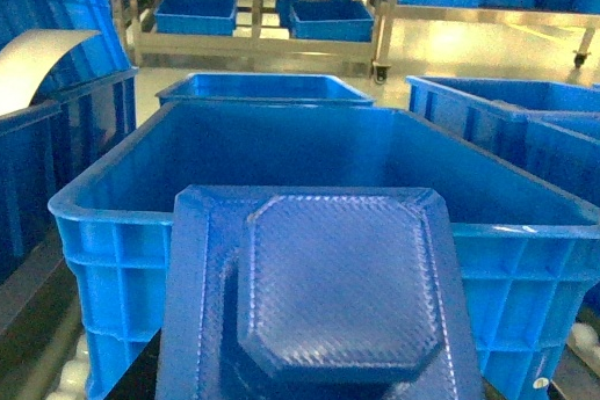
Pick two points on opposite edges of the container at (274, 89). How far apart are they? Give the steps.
True size ≈ 32.8 cm
Edges: (166, 89), (354, 89)
Size in pixels = 354 − 166 = 188 px
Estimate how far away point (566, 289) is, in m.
0.267
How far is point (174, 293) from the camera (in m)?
0.065
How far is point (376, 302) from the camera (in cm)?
6.1
